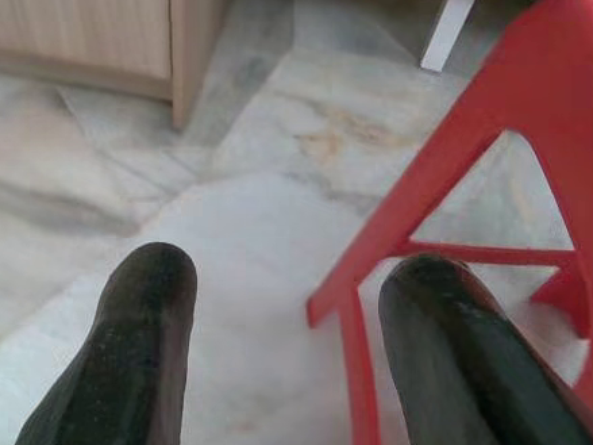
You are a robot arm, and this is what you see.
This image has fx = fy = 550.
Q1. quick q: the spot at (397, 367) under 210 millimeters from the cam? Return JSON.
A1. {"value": true}

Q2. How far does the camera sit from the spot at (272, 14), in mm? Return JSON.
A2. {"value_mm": 1011}

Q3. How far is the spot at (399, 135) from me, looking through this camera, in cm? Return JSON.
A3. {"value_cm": 87.7}

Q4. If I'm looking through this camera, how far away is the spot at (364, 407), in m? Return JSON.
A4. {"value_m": 0.479}

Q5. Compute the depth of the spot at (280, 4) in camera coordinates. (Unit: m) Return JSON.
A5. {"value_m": 1.031}

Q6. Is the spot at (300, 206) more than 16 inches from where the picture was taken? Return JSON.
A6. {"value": true}

